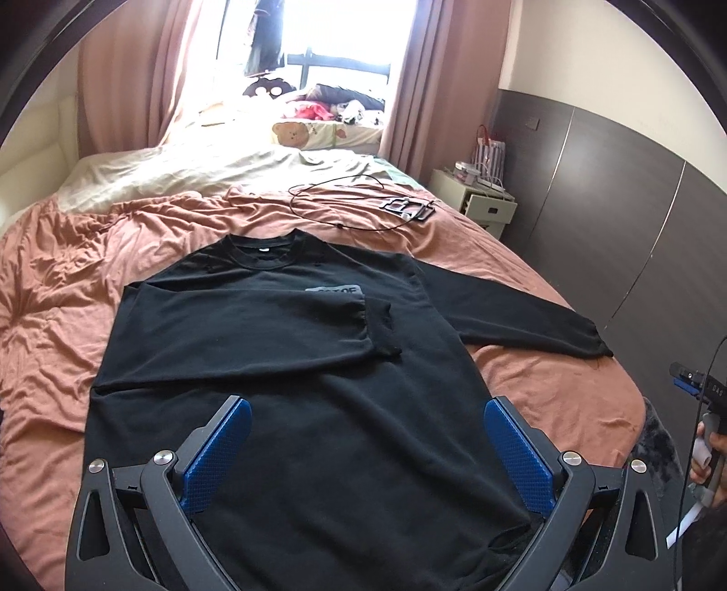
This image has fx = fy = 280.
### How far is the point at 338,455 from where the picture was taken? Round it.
around 28 centimetres

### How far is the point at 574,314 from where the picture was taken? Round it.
around 55 centimetres

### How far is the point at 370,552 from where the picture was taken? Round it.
around 20 centimetres

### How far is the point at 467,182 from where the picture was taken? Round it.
around 136 centimetres

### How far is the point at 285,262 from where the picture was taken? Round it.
around 54 centimetres

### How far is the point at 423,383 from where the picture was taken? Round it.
around 37 centimetres

